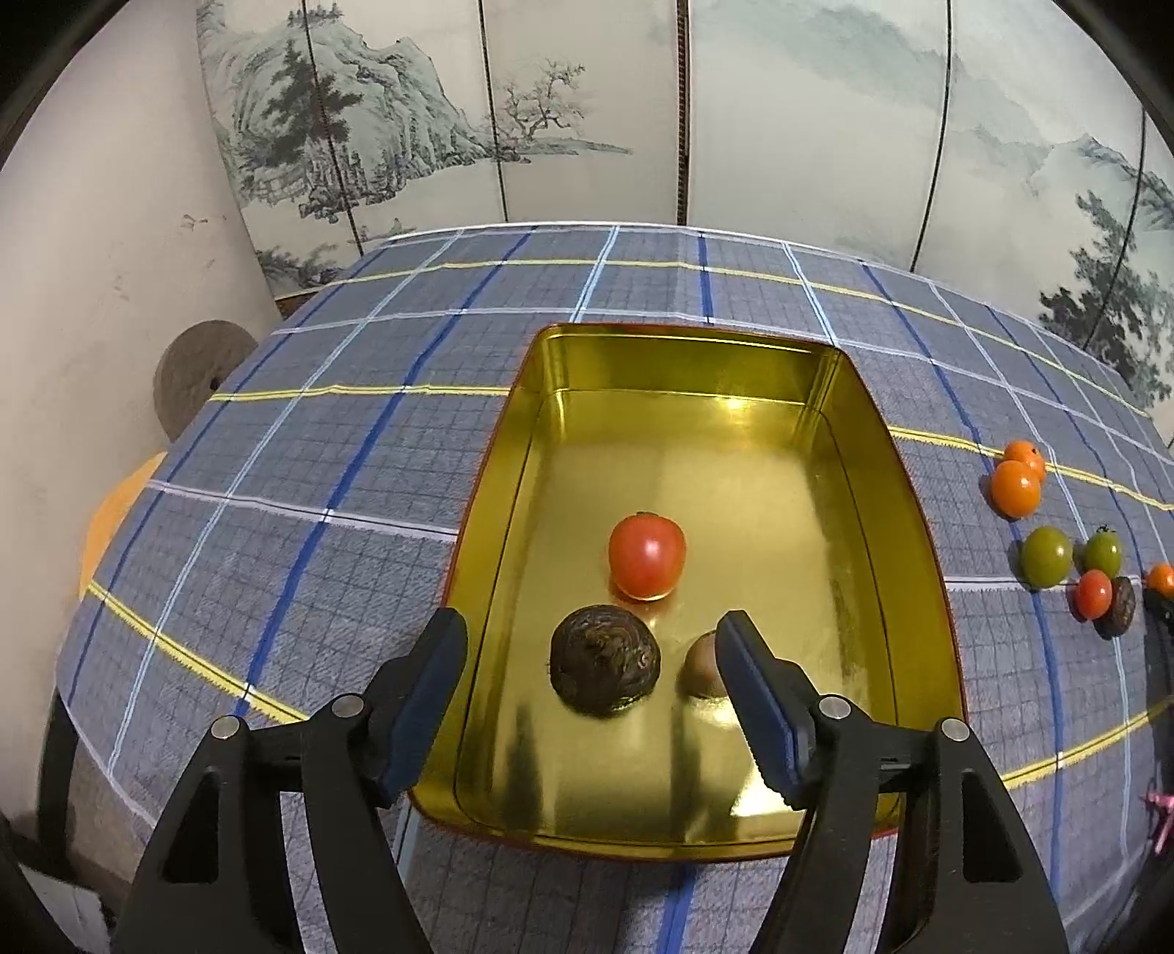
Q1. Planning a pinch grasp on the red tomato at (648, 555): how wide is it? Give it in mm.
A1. approximately 30 mm

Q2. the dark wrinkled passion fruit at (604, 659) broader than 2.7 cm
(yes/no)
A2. yes

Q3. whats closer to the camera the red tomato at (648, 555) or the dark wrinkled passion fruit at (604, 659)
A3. the dark wrinkled passion fruit

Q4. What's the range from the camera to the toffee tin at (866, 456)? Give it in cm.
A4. approximately 19.2 cm

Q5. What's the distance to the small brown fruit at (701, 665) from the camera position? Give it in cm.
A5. approximately 14.9 cm

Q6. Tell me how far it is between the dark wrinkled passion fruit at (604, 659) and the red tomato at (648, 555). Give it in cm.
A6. approximately 4.4 cm

